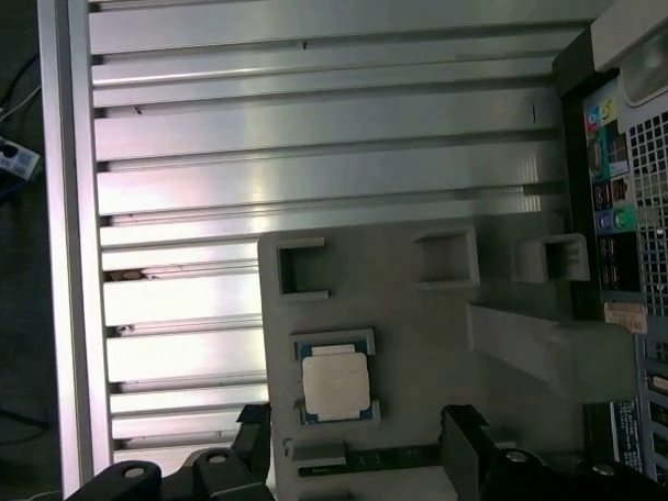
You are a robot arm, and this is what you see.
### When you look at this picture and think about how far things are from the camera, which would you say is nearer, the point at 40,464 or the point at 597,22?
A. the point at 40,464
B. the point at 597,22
B. the point at 597,22

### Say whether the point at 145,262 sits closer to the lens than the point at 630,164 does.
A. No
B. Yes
A. No

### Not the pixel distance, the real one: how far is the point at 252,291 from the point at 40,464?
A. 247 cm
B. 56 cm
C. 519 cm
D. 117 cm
D. 117 cm

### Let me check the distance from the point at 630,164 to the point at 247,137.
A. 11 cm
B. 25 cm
B. 25 cm

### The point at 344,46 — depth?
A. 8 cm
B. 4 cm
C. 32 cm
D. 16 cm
C. 32 cm

